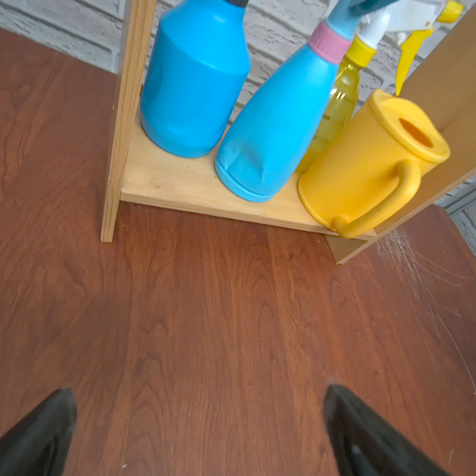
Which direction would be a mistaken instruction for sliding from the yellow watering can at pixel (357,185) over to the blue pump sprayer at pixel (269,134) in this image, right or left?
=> Right
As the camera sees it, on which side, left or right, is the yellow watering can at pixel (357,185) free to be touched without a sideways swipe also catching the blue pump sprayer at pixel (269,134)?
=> Right
